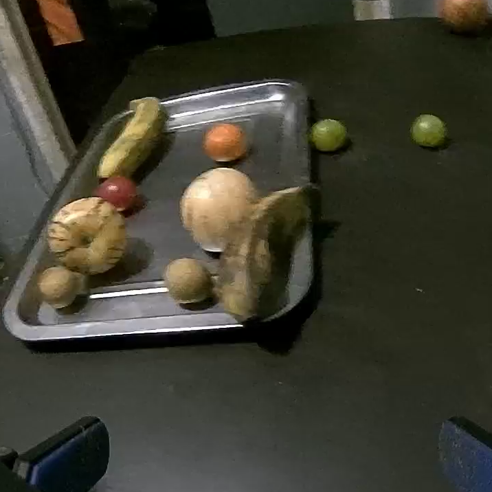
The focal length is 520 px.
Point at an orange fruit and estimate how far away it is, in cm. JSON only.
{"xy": [226, 141], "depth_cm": 40.2}
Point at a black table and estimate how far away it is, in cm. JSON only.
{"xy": [405, 340], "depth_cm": 27.3}
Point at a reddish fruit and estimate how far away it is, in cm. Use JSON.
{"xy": [464, 8], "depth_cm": 52.3}
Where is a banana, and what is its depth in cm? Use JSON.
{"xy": [130, 144], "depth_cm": 41.5}
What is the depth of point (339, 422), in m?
0.247
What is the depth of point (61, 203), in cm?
39.8
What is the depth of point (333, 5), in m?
1.194
